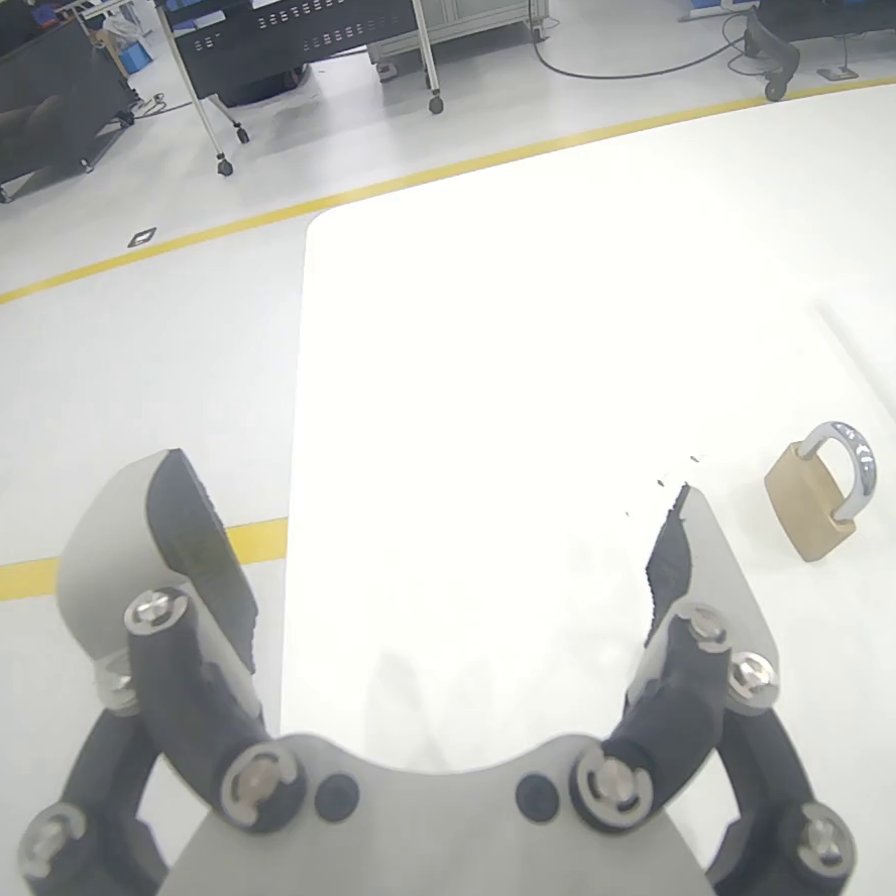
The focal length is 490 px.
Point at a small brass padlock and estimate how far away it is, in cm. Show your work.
Location: (813, 514)
Opposite edges: (796, 442), (853, 531)
Size in pixels = √((853 − 796)² + (531 − 442)²) = 106 px
True size ≈ 4.2 cm
Depth = focal length × true size ÷ size in pixels = 490 × 4.2 ÷ 106 = 19.4 cm
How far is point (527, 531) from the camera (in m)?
0.25
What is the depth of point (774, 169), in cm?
36.5
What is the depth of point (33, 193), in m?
2.89
